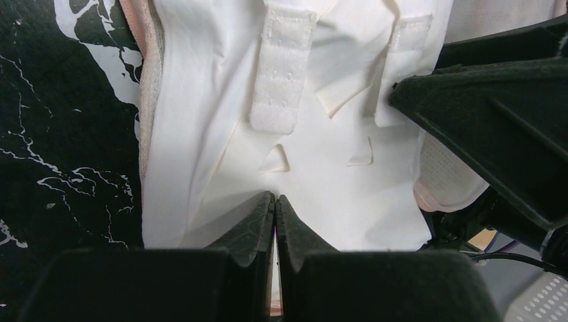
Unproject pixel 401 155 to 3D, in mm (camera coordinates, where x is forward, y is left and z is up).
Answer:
(160, -68, 5)

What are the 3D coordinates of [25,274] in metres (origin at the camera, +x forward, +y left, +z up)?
(0.130, 0.115, -0.051)

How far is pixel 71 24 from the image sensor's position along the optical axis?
107mm

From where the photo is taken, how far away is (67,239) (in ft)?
0.438

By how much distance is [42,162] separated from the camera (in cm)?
11.8

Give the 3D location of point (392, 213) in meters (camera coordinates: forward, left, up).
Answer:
(0.177, -0.070, -0.030)

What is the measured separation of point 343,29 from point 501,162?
83 mm

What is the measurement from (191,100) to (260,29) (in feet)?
0.129

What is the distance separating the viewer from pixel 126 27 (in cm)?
11.5

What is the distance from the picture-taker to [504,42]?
14.2 cm

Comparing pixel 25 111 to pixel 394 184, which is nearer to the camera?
pixel 25 111

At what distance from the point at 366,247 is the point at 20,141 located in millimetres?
179

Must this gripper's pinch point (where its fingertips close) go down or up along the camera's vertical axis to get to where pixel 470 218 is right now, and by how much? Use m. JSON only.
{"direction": "down", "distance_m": 0.042}

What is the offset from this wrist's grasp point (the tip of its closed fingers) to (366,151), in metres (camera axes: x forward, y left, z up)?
(0.004, -0.049, 0.024)

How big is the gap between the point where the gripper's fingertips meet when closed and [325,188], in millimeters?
28

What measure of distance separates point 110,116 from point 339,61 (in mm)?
101

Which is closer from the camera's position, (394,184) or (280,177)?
(280,177)

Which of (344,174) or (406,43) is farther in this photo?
(344,174)

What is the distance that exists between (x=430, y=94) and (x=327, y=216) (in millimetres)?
80

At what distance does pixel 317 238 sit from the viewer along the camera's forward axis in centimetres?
8.8

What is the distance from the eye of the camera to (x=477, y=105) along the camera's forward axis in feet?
0.371

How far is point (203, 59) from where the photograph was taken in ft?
0.374

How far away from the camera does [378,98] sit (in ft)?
0.435

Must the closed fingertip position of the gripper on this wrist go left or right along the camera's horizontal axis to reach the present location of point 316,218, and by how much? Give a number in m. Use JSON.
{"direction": "right", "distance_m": 0.023}

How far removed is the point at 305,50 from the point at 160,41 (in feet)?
0.183
